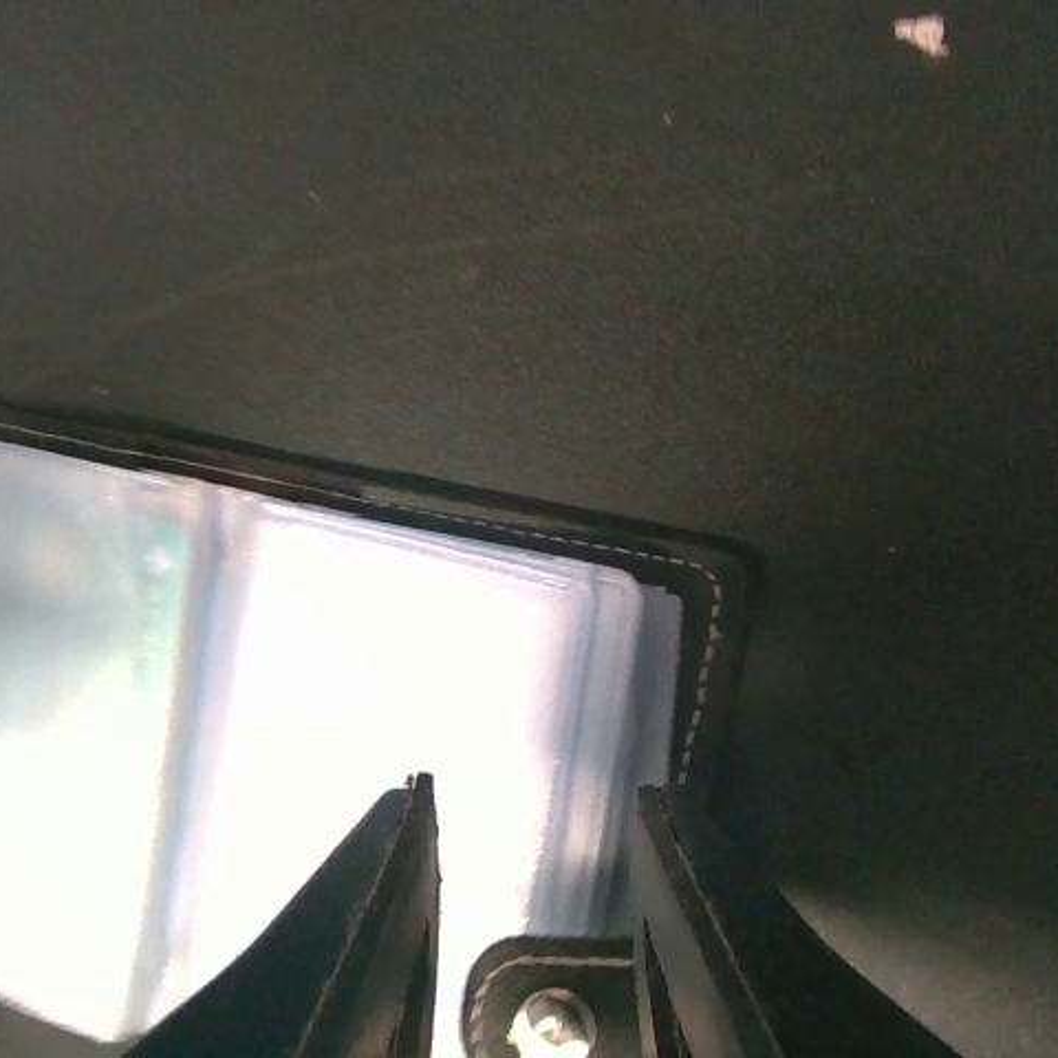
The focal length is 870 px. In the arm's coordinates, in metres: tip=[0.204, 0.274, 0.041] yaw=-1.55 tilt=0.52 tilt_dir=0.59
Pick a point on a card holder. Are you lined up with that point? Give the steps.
Card holder: at (162, 633)
Going straight down, the gripper lands at: (575, 782)
Gap right in the image ≈ -0.068 m
Gap up in the image ≈ 0.017 m
Image right, in the arm's axes = (cos(yaw), sin(yaw)) = (cos(-1.55), sin(-1.55)) = (0.021, -1.000)
Image up, in the arm's axes = (-sin(yaw), cos(yaw)) = (1.000, 0.021)
Move = gap right · image right + gap up · image up = -0.068 · (0.021, -1.000) + 0.017 · (1.000, 0.021) = (0.016, 0.068) m
New position = tip + move = (0.204, 0.274) + (0.016, 0.068) = (0.220, 0.342) m
Distance to move = √(0.016² + 0.068²) = 0.070 m
Lined up (within 0.02 m)? 0.070 ≥ 0.02, so no
